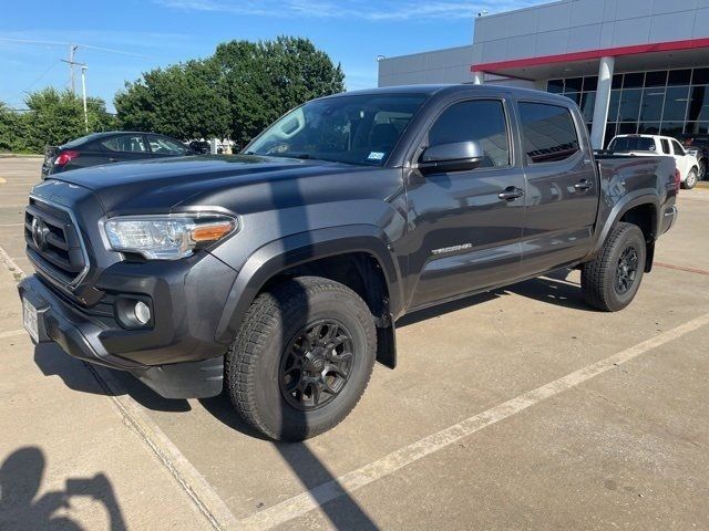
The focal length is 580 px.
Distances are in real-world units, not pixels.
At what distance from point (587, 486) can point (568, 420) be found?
645mm

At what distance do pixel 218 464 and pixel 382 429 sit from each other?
2.95 feet

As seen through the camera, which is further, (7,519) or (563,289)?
(563,289)

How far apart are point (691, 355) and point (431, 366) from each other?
205cm

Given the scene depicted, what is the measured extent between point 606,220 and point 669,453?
96.0 inches

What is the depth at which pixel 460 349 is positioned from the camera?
440 centimetres

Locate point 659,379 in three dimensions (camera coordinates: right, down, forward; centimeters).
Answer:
(209, 78, 393)

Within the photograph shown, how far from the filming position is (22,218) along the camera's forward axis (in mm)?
10180

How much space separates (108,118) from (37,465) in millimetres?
48897

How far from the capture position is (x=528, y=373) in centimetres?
398

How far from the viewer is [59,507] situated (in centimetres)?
248

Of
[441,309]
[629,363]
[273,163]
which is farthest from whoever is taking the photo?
[441,309]

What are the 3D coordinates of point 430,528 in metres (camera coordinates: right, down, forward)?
(0.32, 1.10, 2.40)

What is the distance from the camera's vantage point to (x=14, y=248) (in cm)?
748

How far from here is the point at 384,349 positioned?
3.54m

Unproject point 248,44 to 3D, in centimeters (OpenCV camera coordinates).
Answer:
(-999, -2088, 5438)

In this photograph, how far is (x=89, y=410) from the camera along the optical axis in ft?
10.8

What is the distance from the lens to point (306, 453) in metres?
2.95

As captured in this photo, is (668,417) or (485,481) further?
(668,417)

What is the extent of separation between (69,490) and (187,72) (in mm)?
42604

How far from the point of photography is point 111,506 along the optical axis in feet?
8.16

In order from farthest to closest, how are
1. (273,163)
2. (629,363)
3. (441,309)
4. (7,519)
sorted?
(441,309), (629,363), (273,163), (7,519)
